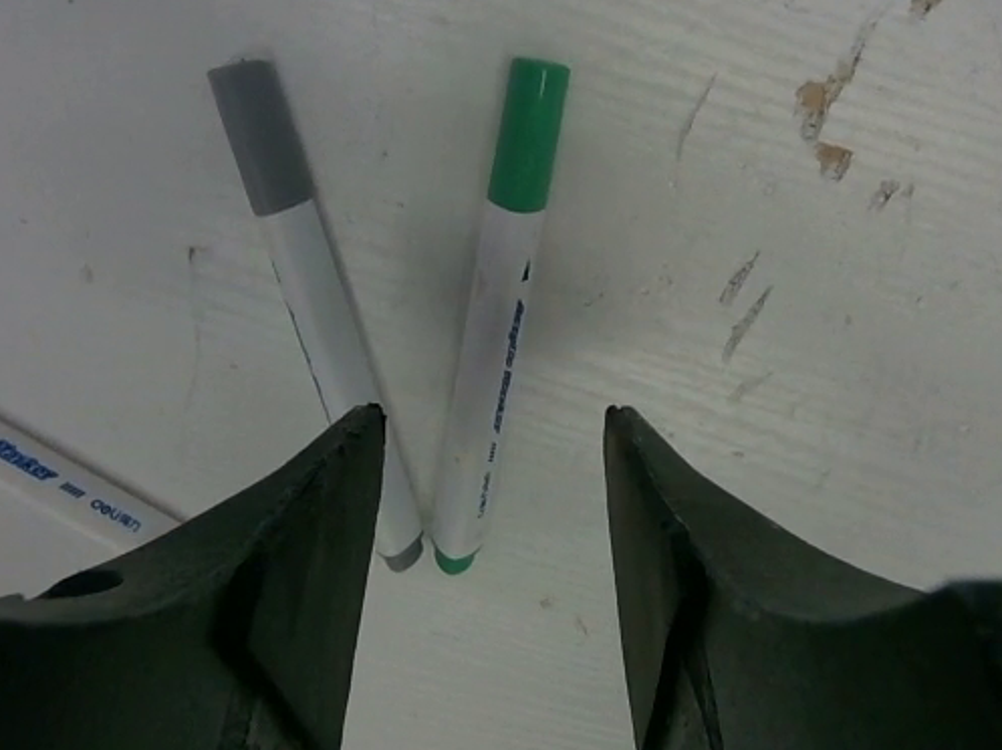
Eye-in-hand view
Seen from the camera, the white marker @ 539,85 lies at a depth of 6 inches.
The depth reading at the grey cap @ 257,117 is 6 inches.
